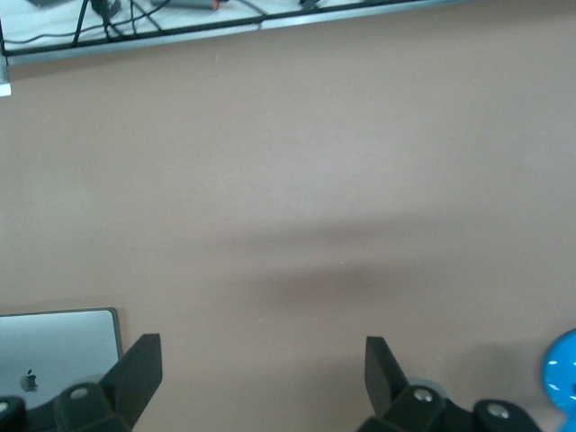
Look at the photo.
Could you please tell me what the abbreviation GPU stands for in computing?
Graphics processing unit
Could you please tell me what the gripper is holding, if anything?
The gripper is not holding anything.
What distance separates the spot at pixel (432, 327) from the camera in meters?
~0.505m
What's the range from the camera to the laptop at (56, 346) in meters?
~0.541m
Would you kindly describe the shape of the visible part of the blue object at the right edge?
The visible part of the blue object has a rounded, curved outline.
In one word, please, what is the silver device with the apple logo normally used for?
Computing
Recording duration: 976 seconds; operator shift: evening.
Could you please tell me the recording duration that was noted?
976 seconds
